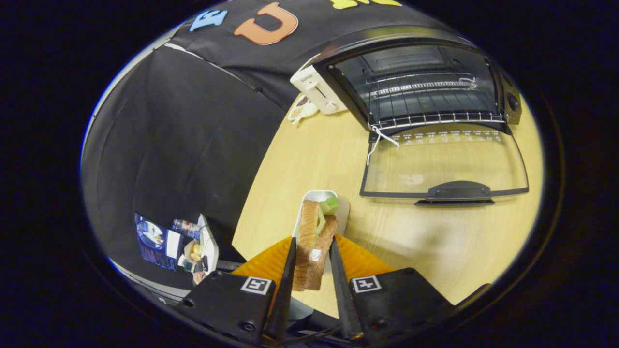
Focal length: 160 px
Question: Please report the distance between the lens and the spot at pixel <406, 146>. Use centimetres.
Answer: 22.8 centimetres

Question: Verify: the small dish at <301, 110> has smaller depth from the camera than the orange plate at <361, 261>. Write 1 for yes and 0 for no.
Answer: 0

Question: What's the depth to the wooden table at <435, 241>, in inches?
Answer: 5.2 inches

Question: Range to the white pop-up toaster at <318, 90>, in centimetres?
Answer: 27.8 centimetres

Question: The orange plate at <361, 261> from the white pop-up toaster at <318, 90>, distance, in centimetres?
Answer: 33.4 centimetres

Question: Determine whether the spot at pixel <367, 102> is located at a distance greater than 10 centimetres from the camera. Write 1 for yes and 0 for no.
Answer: 1

